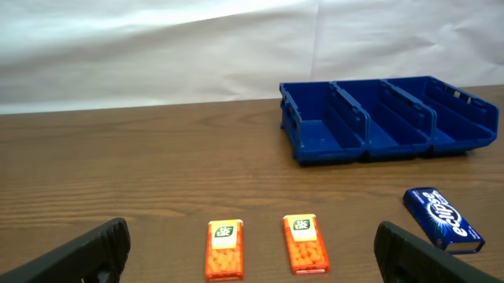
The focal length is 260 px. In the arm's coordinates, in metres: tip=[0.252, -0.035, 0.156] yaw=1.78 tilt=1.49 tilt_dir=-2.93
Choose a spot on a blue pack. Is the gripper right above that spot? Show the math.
Blue pack: at (446, 228)
Spot straight below the gripper: below the picture
Offset right in the picture: about 0.196 m
Offset up in the picture: about 0.126 m
Picture right, in the arm's axes = (cos(yaw), sin(yaw)) = (cos(1.78), sin(1.78)) = (-0.208, 0.978)
Picture up, in the arm's axes = (-sin(yaw), cos(yaw)) = (-0.978, -0.208)
Move = offset right * picture right + offset up * picture up = 0.196 * (-0.208, 0.978) + 0.126 * (-0.978, -0.208) = (-0.164, 0.165) m
New position = tip + move = (0.252, -0.035) + (-0.164, 0.165) = (0.088, 0.130) m
Length of the move = sqrt((-0.164)^2 + 0.165^2) = 0.233 m
Lined up (within 0.02 m)? 0.233 >= 0.02, so no
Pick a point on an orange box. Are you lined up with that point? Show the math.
Orange box: at (303, 236)
Spot straight below the gripper: below the picture
Offset right in the picture: about 0.051 m
Offset up in the picture: about 0.121 m
Picture right, in the arm's axes = (cos(yaw), sin(yaw)) = (cos(1.78), sin(1.78)) = (-0.208, 0.978)
Picture up, in the arm's axes = (-sin(yaw), cos(yaw)) = (-0.978, -0.208)
Move = offset right * picture right + offset up * picture up = 0.051 * (-0.208, 0.978) + 0.121 * (-0.978, -0.208) = (-0.129, 0.025) m
New position = tip + move = (0.252, -0.035) + (-0.129, 0.025) = (0.123, -0.010) m
Length of the move = sqrt((-0.129)^2 + 0.025^2) = 0.131 m
Lined up (within 0.02 m)? 0.131 >= 0.02, so no
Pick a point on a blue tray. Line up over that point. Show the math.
Blue tray: at (392, 104)
Spot straight below the gripper: below the picture
Offset right in the picture: about 0.233 m
Offset up in the picture: about 0.369 m
Picture right, in the arm's axes = (cos(yaw), sin(yaw)) = (cos(1.78), sin(1.78)) = (-0.208, 0.978)
Picture up, in the arm's axes = (-sin(yaw), cos(yaw)) = (-0.978, -0.208)
Move = offset right * picture right + offset up * picture up = 0.233 * (-0.208, 0.978) + 0.369 * (-0.978, -0.208) = (-0.409, 0.151) m
New position = tip + move = (0.252, -0.035) + (-0.409, 0.151) = (-0.157, 0.116) m
Length of the move = sqrt((-0.409)^2 + 0.151^2) = 0.436 m
Lined up to begin with (within 0.02 m)? 0.436 >= 0.02, so no
